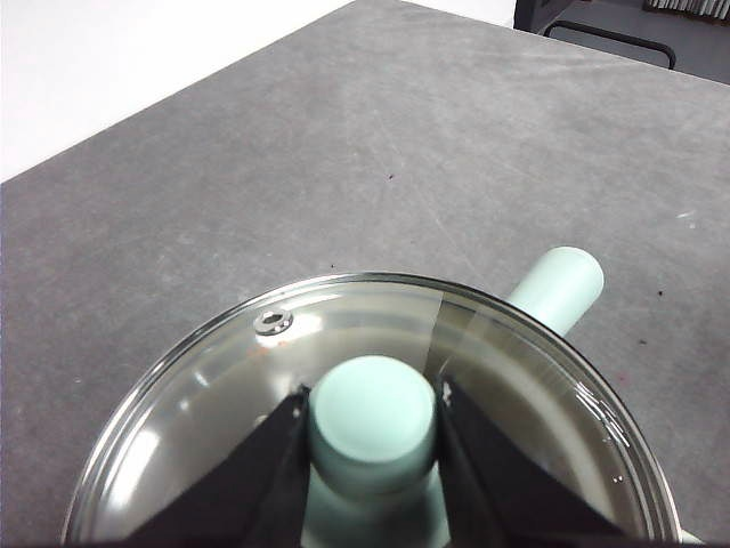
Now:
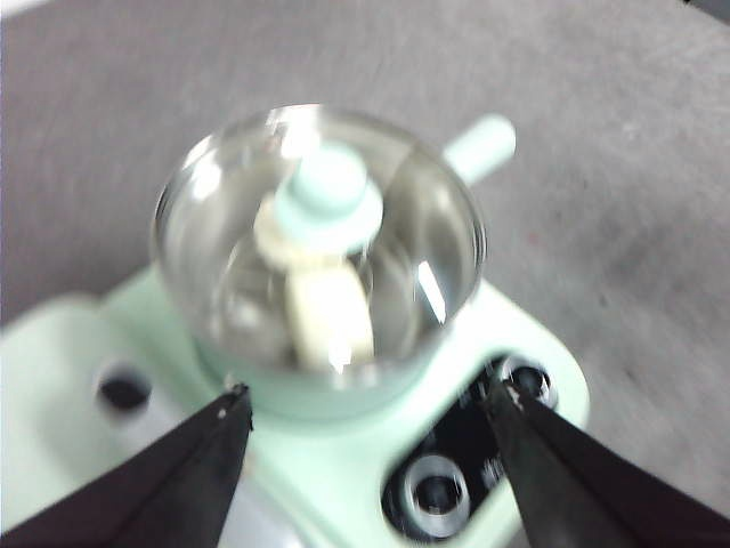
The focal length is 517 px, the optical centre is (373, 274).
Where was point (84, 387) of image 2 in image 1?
out of view
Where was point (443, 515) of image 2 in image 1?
out of view
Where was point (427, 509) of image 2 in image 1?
out of view
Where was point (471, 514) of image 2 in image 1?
out of view
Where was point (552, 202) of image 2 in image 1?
[627, 322]
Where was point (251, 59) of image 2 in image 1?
[236, 212]
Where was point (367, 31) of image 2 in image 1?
[362, 160]
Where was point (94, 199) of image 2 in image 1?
[49, 420]
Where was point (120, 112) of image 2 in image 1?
[84, 299]
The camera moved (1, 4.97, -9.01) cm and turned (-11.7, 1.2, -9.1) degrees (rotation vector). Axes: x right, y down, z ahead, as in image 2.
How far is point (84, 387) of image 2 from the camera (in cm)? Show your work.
Match in image 1: out of view, so can't triangulate
Depth ≈ 25.5 cm
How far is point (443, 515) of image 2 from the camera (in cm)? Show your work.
Match in image 1: out of view, so can't triangulate
Depth ≈ 25.9 cm
